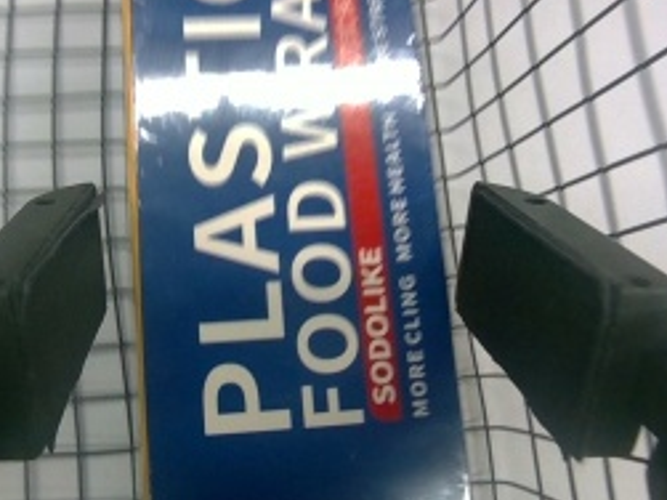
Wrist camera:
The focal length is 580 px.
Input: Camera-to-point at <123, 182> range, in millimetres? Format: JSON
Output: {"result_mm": 144}
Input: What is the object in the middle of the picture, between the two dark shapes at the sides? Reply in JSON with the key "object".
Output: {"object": "box of plastic food wrap"}
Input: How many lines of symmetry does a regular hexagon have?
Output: A regular hexagon has six lines of symmetry.
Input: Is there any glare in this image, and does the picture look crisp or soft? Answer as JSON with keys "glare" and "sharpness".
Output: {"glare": true, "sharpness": "soft"}
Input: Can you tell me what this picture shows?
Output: A blue box with white lettering lies in a dark wire basket, with a black gripper finger on either side of it.
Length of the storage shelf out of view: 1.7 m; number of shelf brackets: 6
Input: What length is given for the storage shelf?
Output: 1.7 m
